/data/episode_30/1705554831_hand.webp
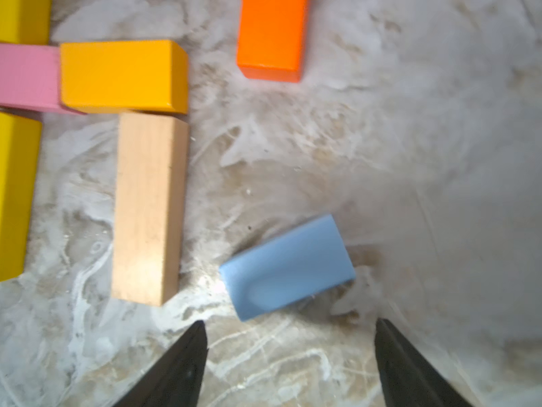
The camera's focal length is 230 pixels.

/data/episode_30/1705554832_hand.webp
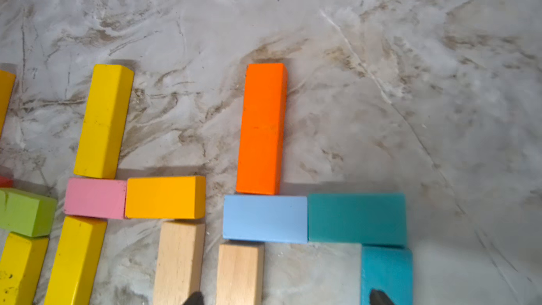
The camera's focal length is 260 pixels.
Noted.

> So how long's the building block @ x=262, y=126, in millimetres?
about 88 mm
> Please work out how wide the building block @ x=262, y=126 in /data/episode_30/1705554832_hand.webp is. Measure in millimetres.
about 31 mm
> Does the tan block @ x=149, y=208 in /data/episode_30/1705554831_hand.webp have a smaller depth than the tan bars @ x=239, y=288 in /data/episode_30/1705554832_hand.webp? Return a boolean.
true
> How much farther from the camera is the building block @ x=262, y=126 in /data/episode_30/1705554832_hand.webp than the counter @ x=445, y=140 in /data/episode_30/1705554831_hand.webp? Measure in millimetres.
78 mm
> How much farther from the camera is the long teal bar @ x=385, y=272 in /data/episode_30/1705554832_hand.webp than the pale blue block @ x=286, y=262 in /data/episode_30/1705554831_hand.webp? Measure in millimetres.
50 mm
